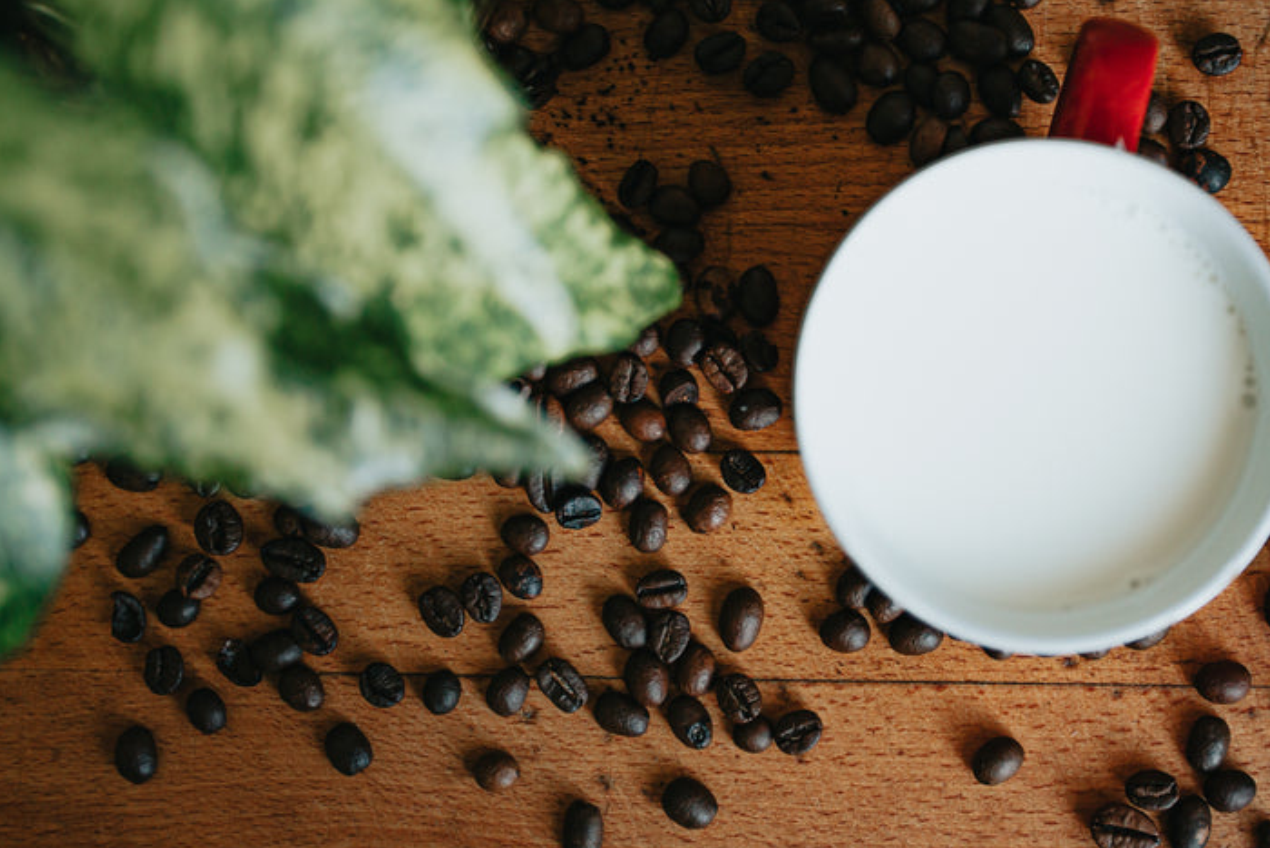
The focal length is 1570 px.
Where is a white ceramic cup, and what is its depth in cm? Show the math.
Position in the image: (1051, 382)
Edges: (1013, 649), (1100, 22)
Apparent span = √((1100 − 1013)² + (649 − 22)²) = 633 px
Actual span ≈ 11.5 cm
Depth = focal length × actual span ÷ apparent span = 1570 × 11.5 ÷ 633 = 28.5 cm
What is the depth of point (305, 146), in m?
0.17
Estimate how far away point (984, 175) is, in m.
0.27
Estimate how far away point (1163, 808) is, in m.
0.34
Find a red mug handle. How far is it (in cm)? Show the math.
Position in the image: (1107, 84)
Edges: (1091, 140), (1125, 22)
Apparent span = √((1125 − 1091)² + (140 − 22)²) = 123 px
Actual span ≈ 2.1 cm
Depth = focal length × actual span ÷ apparent span = 1570 × 2.1 ÷ 123 = 26.8 cm
